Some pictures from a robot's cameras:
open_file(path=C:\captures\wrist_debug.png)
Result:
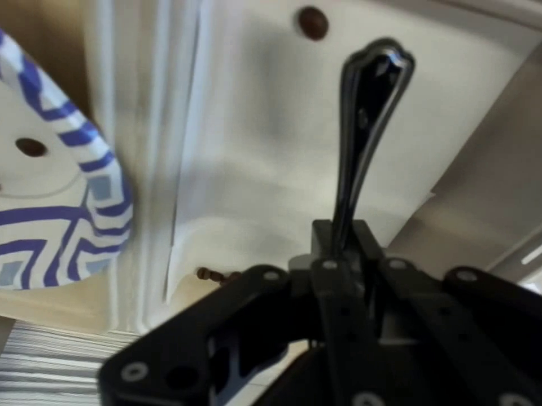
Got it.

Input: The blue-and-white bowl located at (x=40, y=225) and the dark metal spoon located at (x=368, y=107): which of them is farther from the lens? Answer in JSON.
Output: {"value": "blue-and-white bowl"}
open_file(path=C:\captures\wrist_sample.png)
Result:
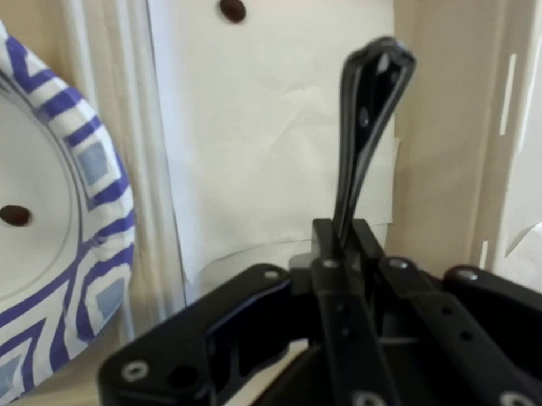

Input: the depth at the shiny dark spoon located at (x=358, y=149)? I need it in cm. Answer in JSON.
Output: {"value_cm": 14.1}
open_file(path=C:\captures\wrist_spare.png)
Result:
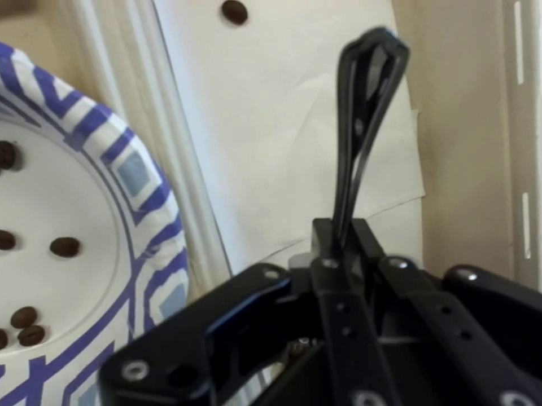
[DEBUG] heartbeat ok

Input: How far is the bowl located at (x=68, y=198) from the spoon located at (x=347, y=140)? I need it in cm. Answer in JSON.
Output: {"value_cm": 11.2}
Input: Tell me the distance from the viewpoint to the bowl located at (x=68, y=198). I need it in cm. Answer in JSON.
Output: {"value_cm": 16.6}
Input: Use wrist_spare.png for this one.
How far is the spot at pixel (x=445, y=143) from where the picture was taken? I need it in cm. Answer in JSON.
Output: {"value_cm": 22.0}
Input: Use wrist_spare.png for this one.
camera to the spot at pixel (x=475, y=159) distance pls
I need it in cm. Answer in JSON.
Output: {"value_cm": 21.5}
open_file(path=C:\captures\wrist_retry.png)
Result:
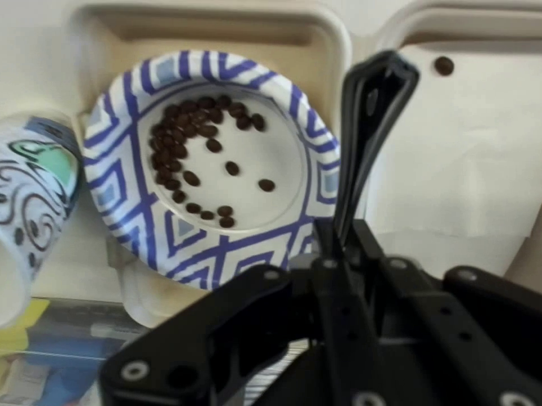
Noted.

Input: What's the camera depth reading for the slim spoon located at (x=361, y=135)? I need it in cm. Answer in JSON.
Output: {"value_cm": 14.2}
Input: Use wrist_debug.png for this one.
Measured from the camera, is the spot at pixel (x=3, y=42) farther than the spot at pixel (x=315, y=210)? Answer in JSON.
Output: {"value": false}
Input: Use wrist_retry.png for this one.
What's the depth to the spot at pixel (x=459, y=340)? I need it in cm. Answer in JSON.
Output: {"value_cm": 8.8}
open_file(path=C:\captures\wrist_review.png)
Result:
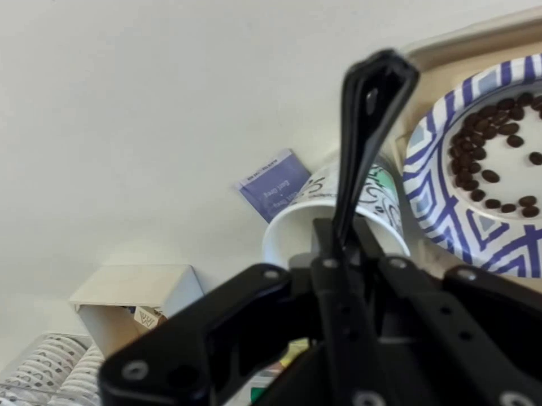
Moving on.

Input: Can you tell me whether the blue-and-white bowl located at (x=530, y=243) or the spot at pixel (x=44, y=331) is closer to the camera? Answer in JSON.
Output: {"value": "blue-and-white bowl located at (x=530, y=243)"}
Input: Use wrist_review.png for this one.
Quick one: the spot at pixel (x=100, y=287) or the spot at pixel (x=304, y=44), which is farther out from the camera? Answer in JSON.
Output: {"value": "spot at pixel (x=100, y=287)"}
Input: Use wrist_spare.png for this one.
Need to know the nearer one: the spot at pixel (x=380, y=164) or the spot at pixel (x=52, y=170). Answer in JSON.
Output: {"value": "spot at pixel (x=52, y=170)"}
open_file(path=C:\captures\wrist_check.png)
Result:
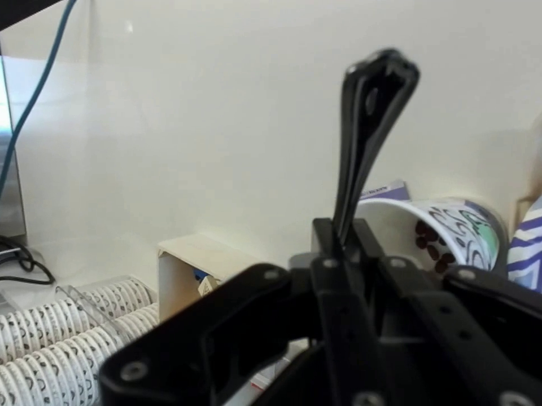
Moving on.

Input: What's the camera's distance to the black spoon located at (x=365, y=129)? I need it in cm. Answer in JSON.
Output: {"value_cm": 13.5}
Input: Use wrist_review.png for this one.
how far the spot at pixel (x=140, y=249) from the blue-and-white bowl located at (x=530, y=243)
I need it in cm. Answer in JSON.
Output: {"value_cm": 37.3}
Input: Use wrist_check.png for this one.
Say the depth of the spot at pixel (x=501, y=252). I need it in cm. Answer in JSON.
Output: {"value_cm": 25.8}
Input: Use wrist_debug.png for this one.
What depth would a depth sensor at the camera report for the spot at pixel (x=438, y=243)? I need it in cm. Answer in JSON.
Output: {"value_cm": 20.8}
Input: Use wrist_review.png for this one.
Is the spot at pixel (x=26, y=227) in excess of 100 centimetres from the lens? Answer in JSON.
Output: {"value": false}
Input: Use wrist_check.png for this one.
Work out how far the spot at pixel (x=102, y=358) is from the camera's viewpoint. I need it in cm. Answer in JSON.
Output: {"value_cm": 50.0}
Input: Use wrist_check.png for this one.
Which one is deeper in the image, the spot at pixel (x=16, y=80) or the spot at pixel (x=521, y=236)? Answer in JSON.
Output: {"value": "spot at pixel (x=16, y=80)"}
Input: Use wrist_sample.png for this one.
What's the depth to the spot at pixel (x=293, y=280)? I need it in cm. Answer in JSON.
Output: {"value_cm": 12.7}
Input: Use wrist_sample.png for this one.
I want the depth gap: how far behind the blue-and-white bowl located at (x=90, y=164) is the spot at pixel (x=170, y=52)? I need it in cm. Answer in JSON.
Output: {"value_cm": 3.7}
